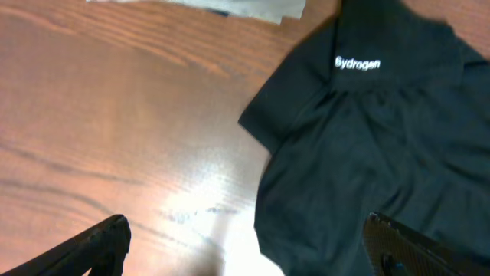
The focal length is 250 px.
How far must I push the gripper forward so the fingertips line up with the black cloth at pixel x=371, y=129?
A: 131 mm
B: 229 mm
B

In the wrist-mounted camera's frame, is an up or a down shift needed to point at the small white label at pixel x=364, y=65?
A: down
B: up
B

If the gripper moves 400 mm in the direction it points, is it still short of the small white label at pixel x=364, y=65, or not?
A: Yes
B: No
B

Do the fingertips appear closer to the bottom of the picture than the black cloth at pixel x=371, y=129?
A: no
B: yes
B

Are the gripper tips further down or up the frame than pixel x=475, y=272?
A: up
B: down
A

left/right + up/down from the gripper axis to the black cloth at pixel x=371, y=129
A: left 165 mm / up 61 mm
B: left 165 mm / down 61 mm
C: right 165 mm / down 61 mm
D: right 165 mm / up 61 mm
C

